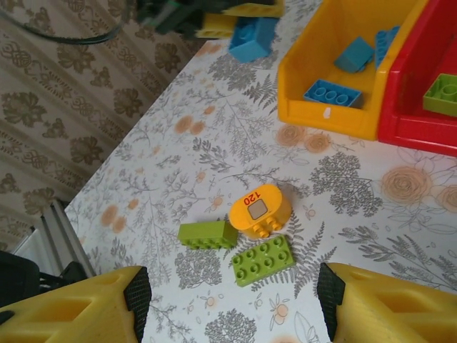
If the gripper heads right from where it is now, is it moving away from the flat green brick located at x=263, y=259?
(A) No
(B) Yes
A

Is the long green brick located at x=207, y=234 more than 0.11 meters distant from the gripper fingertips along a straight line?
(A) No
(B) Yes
B

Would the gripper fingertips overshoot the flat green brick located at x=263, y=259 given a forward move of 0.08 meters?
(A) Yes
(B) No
B

